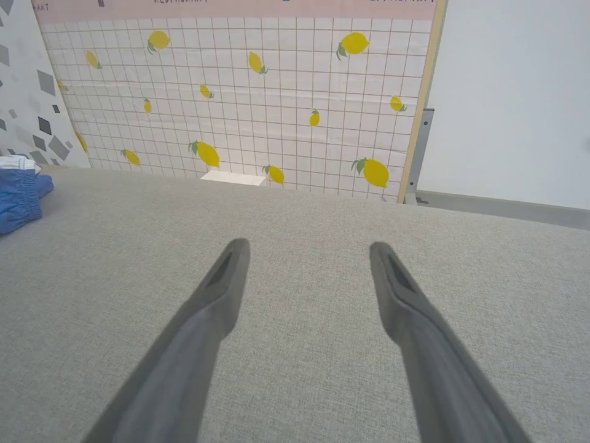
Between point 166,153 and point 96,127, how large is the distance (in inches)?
11.76

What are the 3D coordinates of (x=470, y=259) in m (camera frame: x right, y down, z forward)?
(0.205, 0.045, 0.350)

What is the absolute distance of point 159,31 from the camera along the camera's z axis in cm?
89.3

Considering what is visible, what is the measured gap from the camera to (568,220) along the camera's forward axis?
3.317ft

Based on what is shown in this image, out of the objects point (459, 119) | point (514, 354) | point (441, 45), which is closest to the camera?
point (514, 354)

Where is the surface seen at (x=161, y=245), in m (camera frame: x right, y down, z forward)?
(-0.161, 0.029, 0.368)

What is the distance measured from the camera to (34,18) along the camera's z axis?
3.171ft

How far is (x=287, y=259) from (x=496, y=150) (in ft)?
3.121

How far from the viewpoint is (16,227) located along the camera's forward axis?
40.0 cm

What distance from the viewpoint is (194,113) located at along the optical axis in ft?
3.306

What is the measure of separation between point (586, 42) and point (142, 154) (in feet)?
4.710

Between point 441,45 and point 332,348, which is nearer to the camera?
point 332,348

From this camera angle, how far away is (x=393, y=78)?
2.633ft

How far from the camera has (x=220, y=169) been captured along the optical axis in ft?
3.603

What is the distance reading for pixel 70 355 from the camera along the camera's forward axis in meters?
0.253

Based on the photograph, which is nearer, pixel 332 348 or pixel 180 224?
pixel 332 348

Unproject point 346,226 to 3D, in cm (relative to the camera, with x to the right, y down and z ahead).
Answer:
(7.1, 0.6, 40.9)

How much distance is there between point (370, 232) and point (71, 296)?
1.128 feet

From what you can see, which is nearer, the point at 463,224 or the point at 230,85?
the point at 463,224

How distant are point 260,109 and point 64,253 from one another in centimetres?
72.3

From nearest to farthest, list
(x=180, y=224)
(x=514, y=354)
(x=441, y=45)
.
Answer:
(x=514, y=354), (x=180, y=224), (x=441, y=45)

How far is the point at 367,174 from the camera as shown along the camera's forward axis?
3.156ft

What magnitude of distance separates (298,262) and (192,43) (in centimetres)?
85.1
